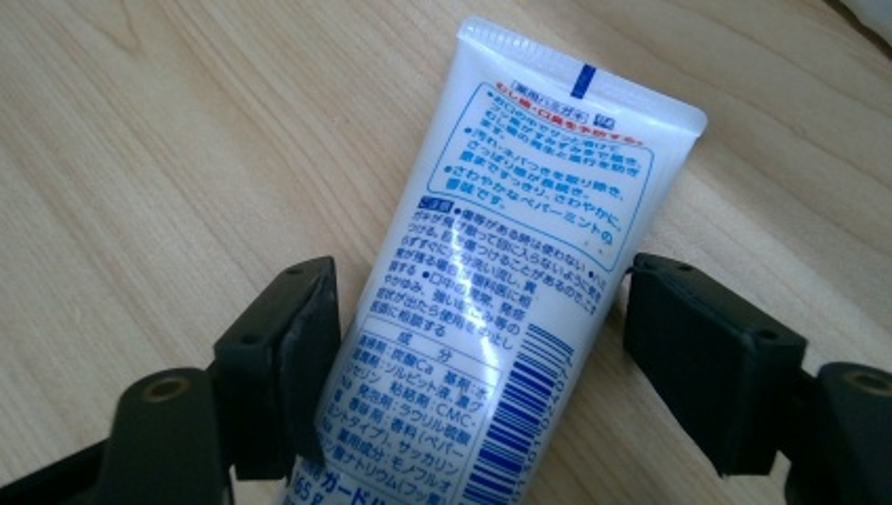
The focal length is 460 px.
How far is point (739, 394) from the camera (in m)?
0.06
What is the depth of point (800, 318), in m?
0.10
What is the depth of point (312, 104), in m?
0.12
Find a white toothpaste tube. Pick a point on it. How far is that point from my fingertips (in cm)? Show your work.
Where the fingertips would meet: pixel (481, 279), depth ≈ 11.2 cm
White toothpaste tube: pixel (556, 148), depth ≈ 9.8 cm
Forward = object depth - fingertip depth = 9.8 - 11.2 = -1.4 cm
Right of the fingertips ≈ 1.5 cm
Down from the fingertips ≈ -2.9 cm
Straight-line distance = √(forward² + right² + down²) = √((-1.4)² + 1.5² + (-2.9)²) = 3.6 cm
